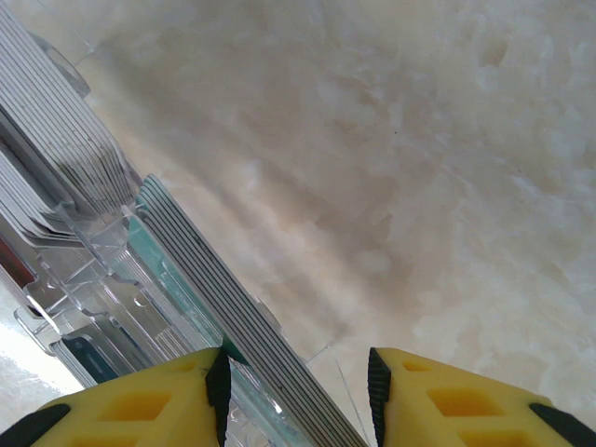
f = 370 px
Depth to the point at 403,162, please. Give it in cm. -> It's roughly 19.7 centimetres from the lens.
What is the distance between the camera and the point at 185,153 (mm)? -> About 190 millimetres.
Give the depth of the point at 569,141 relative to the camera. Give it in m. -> I'd estimate 0.201 metres.
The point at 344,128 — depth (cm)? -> Looks like 19.4 centimetres.
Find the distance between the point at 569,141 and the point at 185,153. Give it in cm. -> I'd say 21.0 centimetres.
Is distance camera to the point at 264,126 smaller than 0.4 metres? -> yes
